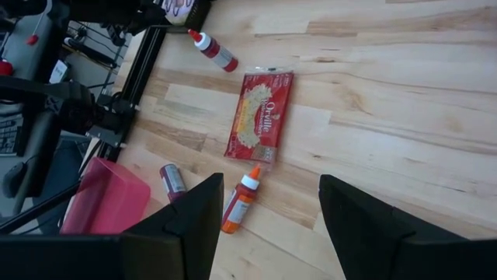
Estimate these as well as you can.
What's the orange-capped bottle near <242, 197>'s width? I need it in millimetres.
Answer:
32 mm
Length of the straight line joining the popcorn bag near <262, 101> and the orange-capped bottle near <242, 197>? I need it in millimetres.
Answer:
167 mm
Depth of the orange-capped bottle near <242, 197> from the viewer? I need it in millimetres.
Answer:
396 mm
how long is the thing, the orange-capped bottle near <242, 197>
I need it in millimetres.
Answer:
116 mm
